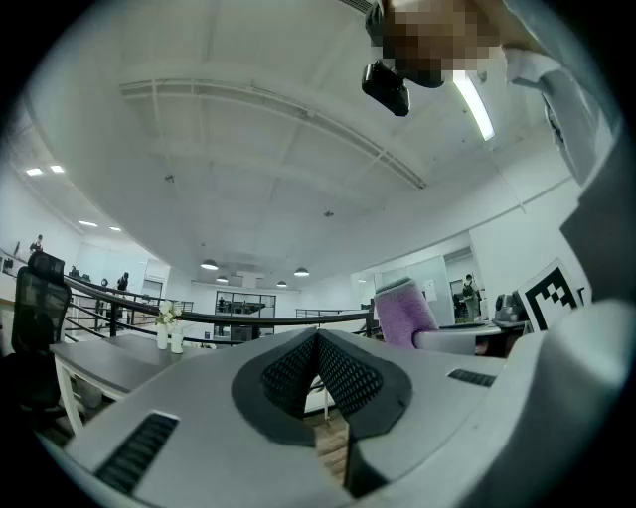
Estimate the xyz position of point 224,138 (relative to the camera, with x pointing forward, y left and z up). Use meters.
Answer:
(1.875, 1.552, 1.888)

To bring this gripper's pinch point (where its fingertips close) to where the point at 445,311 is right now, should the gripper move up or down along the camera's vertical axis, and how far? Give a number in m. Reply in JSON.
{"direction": "down", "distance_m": 1.651}

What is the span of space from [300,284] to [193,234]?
513.0 cm

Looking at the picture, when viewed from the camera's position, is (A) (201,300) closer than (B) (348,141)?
No

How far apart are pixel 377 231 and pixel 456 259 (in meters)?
3.552

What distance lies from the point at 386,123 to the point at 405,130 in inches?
14.19

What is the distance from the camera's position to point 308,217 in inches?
158.59

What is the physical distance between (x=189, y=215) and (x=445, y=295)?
7.638 m

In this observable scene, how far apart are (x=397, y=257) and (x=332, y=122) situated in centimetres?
295.4

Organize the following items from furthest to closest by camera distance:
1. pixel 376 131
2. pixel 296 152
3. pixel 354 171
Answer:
pixel 354 171, pixel 296 152, pixel 376 131

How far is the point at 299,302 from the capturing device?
7423 mm

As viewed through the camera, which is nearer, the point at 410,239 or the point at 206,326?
the point at 410,239

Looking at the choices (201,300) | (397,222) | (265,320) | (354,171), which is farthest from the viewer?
(201,300)

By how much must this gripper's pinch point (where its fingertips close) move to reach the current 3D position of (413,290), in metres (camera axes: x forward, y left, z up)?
(0.047, -0.105, 0.008)

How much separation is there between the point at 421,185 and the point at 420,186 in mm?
38

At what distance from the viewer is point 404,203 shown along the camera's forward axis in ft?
10.165

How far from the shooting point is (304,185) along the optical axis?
296.7 centimetres

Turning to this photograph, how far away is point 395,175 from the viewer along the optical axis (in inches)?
105.63

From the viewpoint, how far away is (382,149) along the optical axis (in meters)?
2.017

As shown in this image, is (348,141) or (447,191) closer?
(348,141)

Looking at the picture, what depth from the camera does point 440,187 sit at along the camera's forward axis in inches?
95.06

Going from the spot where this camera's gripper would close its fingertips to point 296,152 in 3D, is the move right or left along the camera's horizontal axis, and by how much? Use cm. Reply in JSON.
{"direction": "left", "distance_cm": 38.1}

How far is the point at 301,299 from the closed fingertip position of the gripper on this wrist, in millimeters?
7980

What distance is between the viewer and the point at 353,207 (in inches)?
146.44

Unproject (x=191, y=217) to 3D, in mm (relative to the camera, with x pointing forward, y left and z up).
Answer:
(3444, 3588, 981)

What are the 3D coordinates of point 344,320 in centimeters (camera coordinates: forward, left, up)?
(157.6, -29.2, -77.1)

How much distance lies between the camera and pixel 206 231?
4099 mm
